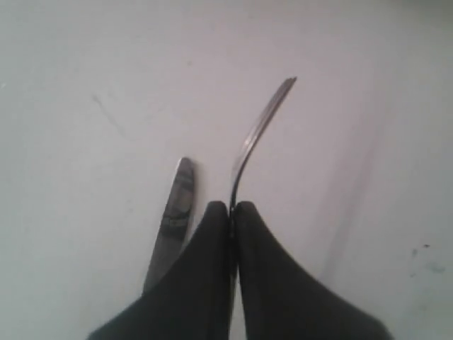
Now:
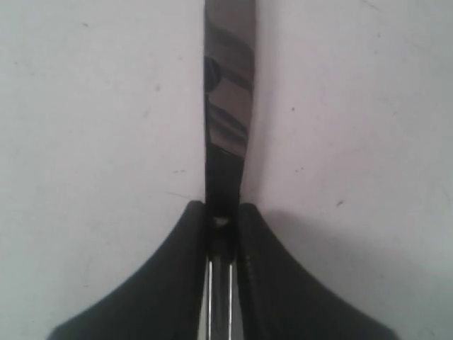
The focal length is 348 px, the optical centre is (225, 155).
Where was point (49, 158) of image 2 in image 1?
[74, 266]
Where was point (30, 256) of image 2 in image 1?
[52, 320]
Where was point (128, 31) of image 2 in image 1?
[125, 205]
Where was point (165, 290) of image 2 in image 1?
on the gripper
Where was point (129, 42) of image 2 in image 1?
[125, 210]
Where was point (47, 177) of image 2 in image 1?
[71, 276]
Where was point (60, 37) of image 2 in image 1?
[93, 206]
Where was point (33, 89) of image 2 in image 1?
[75, 230]
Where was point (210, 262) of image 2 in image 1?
on the gripper
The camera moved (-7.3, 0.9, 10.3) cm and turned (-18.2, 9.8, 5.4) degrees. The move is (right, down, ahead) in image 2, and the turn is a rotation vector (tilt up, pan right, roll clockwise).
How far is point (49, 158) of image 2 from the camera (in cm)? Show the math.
Match in image 1: (74, 266)
Lens distortion: small
With the camera's turn undone = (74, 266) rotated by (18.2, -9.8, -5.4) degrees = (15, 173)
Disparity in x = 15 − 49 = -34 px
Pixels from centre = 15 − 225 = -210 px
Depth = (focal length × move right − pixels from centre × move ahead) / disparity = (348 × (-7.3) − (-210) × 10.3) / (-34) = (-2540.4 − (-2163)) / (-34) = -377.4 / (-34) = 11.1 cm
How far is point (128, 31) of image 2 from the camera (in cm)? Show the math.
Match in image 1: (125, 205)
Lens distortion: small
With the camera's turn undone = (125, 205) rotated by (18.2, -9.8, -5.4) degrees = (56, 106)
Disparity in y = 106 − 31 = 75 px
Pixels from centre = 106 − 155 = -49 px
Depth = (focal length × move down − pixels from centre × move ahead) / disparity = (348 × 0.9 − (-49) × 10.3) / 75 = (313.2 − (-504.7)) / 75 = 817.9 / 75 = 10.9 cm
